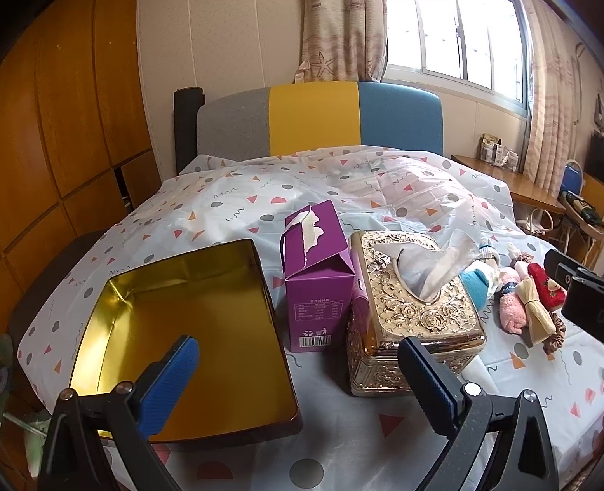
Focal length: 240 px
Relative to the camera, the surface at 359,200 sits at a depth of 64.1 cm.
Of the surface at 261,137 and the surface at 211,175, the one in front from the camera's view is the surface at 211,175.
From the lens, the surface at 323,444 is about 16.5 cm away.
